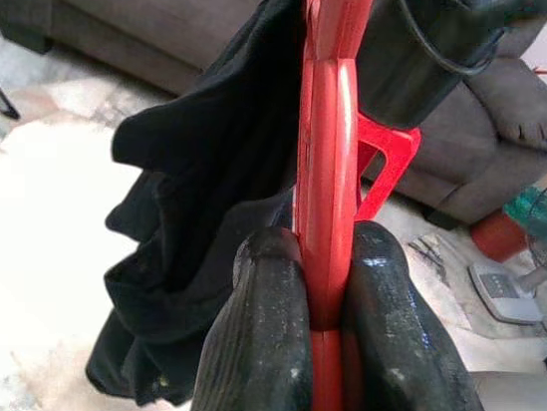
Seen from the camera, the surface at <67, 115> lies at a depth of 1138 mm.
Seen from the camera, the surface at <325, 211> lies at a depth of 71 mm.
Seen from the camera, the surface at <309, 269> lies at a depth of 72 mm.
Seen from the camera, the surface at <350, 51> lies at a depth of 71 mm.
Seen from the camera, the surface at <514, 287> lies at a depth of 1545 mm.
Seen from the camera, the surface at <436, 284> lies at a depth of 1400 mm.
